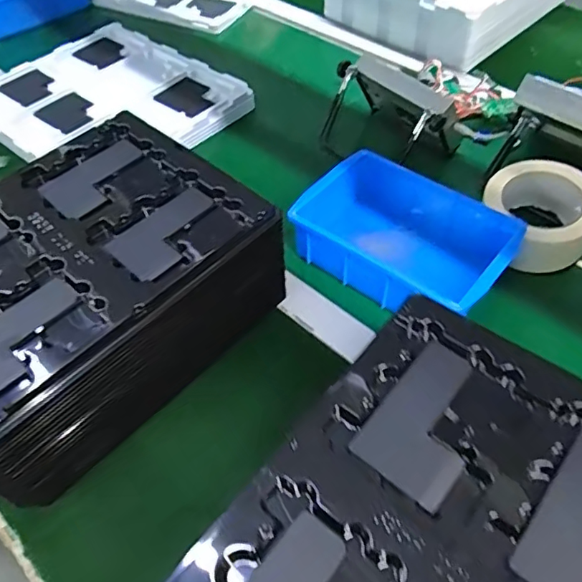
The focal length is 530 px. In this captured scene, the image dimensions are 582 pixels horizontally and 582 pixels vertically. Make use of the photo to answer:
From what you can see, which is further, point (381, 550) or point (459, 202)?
point (459, 202)

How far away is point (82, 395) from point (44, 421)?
3.0 centimetres

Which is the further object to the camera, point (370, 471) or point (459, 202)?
point (459, 202)

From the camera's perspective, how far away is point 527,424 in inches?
12.40

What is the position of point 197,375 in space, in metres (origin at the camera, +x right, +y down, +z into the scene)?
(-0.087, 0.078, 0.489)

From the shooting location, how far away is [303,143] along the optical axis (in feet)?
2.232

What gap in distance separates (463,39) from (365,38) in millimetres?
214

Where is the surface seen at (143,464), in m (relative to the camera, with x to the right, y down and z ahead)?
(-0.126, 0.149, 0.451)

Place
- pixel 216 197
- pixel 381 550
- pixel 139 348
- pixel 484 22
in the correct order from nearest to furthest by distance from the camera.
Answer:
pixel 381 550 → pixel 139 348 → pixel 216 197 → pixel 484 22

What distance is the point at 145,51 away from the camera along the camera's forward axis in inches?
31.55

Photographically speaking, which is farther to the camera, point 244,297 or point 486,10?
point 486,10

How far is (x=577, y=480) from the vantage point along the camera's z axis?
295mm

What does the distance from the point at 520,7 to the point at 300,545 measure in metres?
0.827

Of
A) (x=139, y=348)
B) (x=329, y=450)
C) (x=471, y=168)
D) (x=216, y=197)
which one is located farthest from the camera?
(x=471, y=168)

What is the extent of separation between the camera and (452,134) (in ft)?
2.067

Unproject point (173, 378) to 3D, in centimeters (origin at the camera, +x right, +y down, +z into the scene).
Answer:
(-10.3, 7.7, 46.3)

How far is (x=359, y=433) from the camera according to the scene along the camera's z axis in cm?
31.7

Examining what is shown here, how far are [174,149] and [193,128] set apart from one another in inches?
8.74

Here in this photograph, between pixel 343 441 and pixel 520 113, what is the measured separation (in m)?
0.495

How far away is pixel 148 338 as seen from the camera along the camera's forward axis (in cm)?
40.5

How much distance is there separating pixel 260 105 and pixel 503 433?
585 mm

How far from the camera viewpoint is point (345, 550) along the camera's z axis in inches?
11.08

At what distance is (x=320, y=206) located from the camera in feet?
1.810
